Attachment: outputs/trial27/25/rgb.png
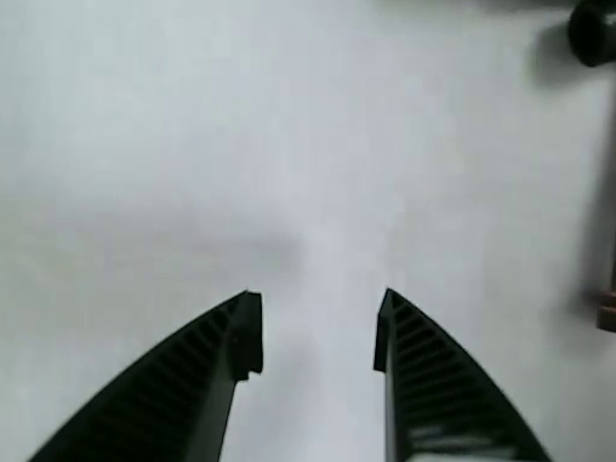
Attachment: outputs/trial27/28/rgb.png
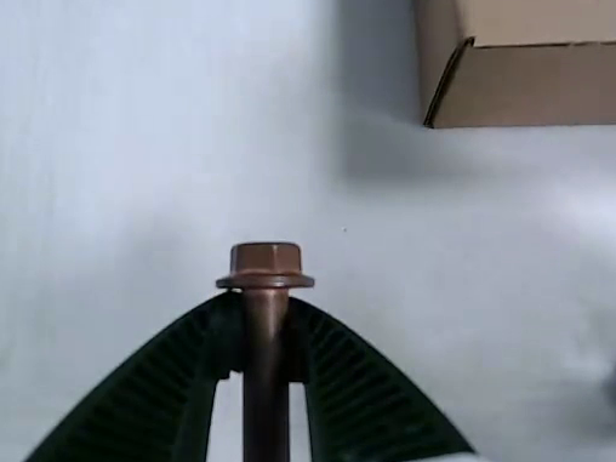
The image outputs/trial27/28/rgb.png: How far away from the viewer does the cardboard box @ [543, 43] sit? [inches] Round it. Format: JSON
{"value_in": 6}
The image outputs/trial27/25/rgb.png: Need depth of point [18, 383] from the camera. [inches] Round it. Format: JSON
{"value_in": 6}
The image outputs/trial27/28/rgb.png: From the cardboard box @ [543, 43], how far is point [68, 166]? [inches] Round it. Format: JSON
{"value_in": 6}
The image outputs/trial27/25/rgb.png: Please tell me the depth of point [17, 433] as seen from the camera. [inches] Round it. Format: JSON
{"value_in": 6}
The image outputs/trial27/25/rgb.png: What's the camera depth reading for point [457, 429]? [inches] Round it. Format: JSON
{"value_in": 3}
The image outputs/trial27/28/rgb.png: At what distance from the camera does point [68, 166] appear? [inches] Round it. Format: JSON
{"value_in": 8}
